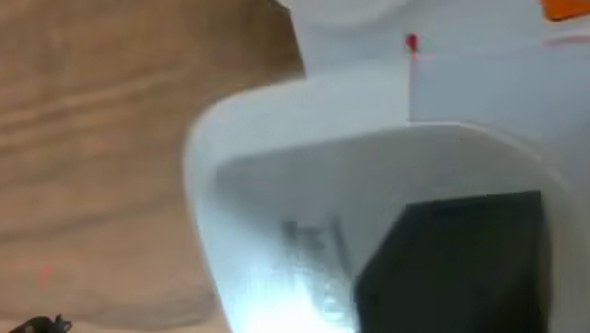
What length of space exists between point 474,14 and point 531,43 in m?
0.010

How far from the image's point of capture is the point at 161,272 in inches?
6.49

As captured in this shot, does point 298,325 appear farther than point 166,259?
No

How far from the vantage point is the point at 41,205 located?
17.4 cm

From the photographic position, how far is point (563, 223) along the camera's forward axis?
0.061 m

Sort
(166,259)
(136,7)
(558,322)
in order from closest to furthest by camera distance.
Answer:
(558,322) < (136,7) < (166,259)

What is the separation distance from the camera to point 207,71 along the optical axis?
138mm

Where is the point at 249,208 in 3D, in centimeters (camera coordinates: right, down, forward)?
(-0.6, 0.6, 7.7)

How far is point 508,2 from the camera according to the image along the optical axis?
0.279ft

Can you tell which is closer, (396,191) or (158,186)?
(396,191)

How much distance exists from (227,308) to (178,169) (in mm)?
69

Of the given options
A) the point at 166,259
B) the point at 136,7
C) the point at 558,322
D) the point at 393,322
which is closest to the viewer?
the point at 393,322

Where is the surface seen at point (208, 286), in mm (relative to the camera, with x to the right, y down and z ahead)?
(-24, 34, 160)

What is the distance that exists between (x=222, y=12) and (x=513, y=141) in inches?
3.50

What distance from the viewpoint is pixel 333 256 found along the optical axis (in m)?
0.074

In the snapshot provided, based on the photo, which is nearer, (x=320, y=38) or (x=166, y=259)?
(x=320, y=38)

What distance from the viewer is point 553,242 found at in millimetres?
62

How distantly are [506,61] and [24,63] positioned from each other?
0.453 ft

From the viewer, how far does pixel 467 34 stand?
89 millimetres

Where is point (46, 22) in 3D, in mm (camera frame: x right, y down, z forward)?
(-67, -39, 150)

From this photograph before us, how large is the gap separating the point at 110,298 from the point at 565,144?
15.2cm

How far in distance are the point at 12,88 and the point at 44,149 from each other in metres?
0.020

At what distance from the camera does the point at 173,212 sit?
0.156m
